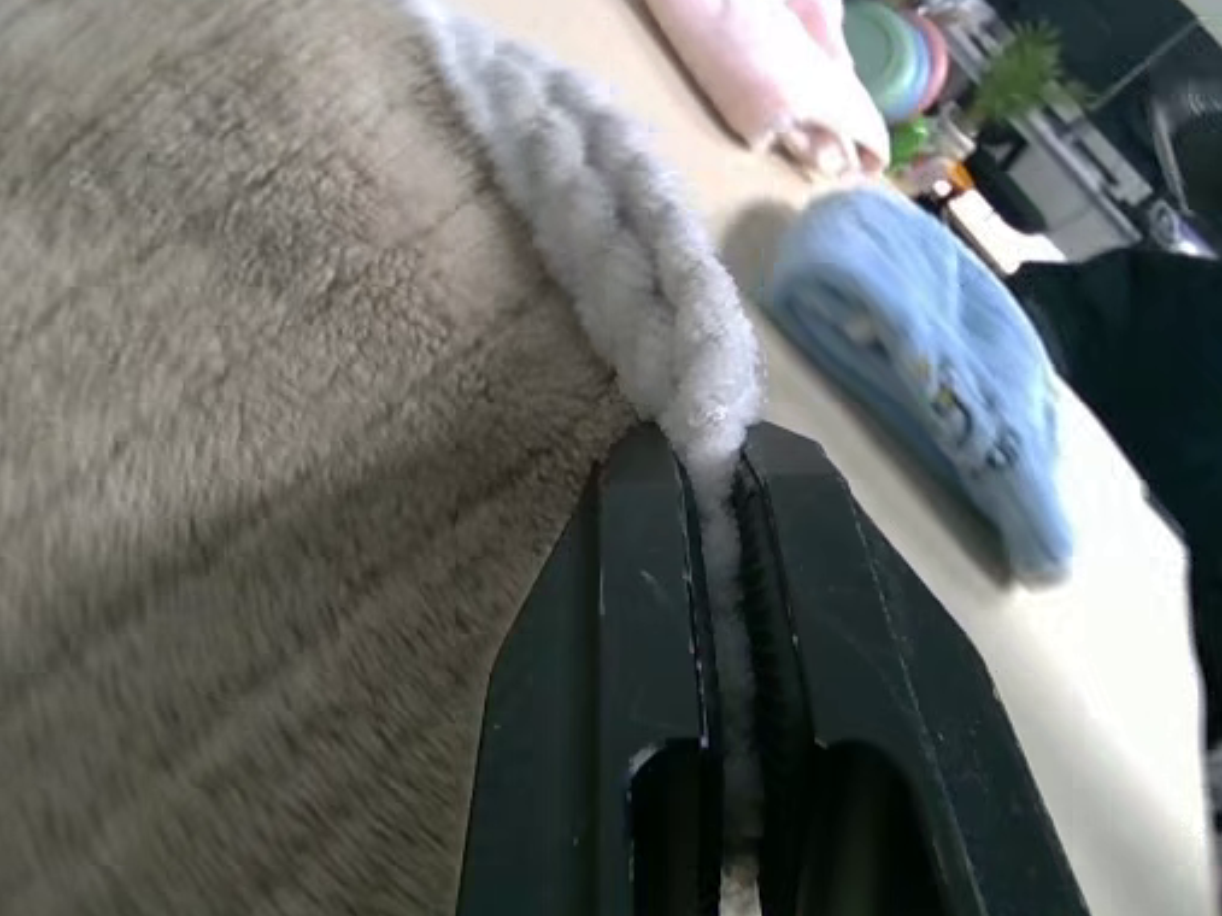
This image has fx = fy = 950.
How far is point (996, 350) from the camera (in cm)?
39.6
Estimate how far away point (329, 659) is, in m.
0.083
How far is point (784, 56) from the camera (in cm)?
48.5
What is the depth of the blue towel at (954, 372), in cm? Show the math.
Real span ≈ 14.2 cm
Opposite edges: (802, 214), (1054, 477)
Span in the image = √((1054 − 802)² + (477 − 214)²) = 364 px
Distance from the camera = focal length × real span ÷ span in the image = 950 × 14.2 ÷ 364 = 37.1 cm
